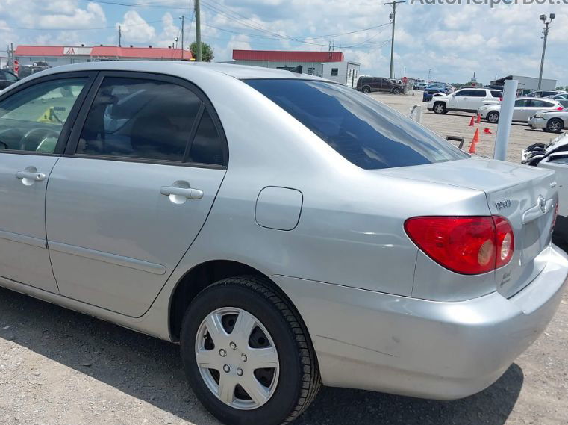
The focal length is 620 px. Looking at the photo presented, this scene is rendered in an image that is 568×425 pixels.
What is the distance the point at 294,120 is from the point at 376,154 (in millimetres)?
417

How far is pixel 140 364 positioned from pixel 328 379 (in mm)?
1388

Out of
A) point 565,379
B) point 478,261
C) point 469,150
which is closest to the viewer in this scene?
point 478,261

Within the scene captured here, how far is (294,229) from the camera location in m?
2.67

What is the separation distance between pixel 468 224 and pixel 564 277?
1080 mm

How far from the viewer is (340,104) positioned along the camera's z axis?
11.1 ft

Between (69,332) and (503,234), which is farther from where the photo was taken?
(69,332)

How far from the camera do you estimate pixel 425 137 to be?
11.9ft

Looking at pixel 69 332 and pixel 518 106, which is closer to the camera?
pixel 69 332

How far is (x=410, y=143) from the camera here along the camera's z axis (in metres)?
3.32

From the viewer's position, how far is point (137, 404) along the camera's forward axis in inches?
125

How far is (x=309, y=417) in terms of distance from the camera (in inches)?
124

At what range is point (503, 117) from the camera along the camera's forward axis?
745 cm

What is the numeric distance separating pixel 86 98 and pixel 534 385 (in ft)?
10.1

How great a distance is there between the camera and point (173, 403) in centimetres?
320

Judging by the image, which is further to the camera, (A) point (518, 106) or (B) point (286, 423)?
(A) point (518, 106)

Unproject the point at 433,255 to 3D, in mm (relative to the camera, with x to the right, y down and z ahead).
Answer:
(577, 169, 2446)

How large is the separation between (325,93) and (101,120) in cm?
127

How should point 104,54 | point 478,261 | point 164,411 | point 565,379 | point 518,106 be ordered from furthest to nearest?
1. point 104,54
2. point 518,106
3. point 565,379
4. point 164,411
5. point 478,261

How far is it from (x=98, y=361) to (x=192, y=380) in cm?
84

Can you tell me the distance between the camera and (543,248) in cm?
324

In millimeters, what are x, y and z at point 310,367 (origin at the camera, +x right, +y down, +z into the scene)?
(115, 682, 2728)

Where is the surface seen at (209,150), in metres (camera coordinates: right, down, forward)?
(-0.37, -0.30, 3.06)
